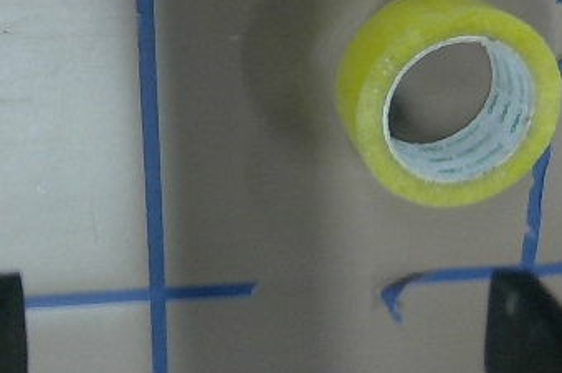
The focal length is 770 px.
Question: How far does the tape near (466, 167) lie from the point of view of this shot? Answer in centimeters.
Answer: 43.2 cm

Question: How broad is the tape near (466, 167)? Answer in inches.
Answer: 4.7 in

